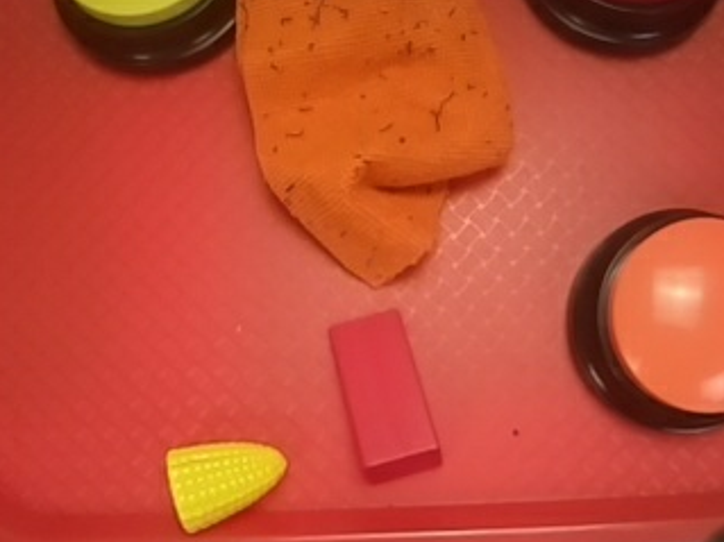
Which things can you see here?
I can see an orange cloth, a red block, a yellow toy corn piece and parts of three round buttons with black rims, all on a red tray.
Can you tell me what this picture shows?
It's a view down onto a red textured tray with a few colourful items scattered on it, including a piece of fabric, a block, a toy corn cob piece and some domed buttons.
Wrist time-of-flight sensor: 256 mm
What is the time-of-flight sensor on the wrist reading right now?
It reads 256 mm.
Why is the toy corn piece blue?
It isn't blue, it's yellow.
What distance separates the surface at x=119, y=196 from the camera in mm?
323 mm
